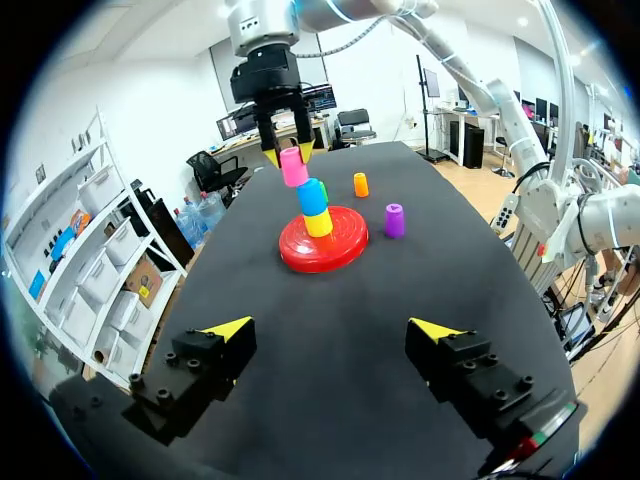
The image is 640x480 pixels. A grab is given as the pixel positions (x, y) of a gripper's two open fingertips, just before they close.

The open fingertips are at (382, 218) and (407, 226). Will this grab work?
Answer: Yes

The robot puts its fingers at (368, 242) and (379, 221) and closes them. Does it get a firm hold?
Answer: No

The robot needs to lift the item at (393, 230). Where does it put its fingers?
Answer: [[380, 223], [408, 222]]

